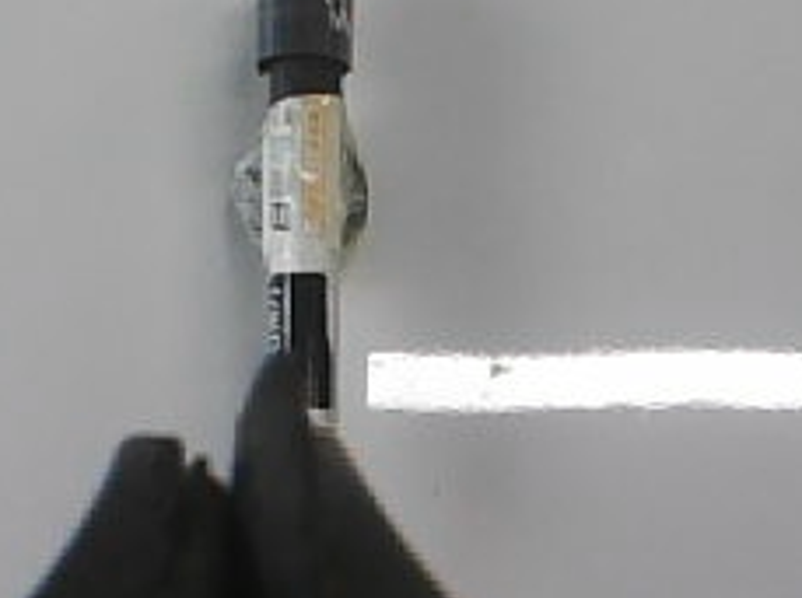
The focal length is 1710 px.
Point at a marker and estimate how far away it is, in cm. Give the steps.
Pixel: (309, 166)
Edges: (260, 171), (358, 171)
Size in the image = 358 - 260 = 98 px
True size: about 2.2 cm
Distance = focal length * true size / size in the image = 1710 * 2.2 / 98 = 38.4 cm
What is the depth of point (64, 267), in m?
0.383
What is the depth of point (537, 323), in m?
0.380
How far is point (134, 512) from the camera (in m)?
0.106
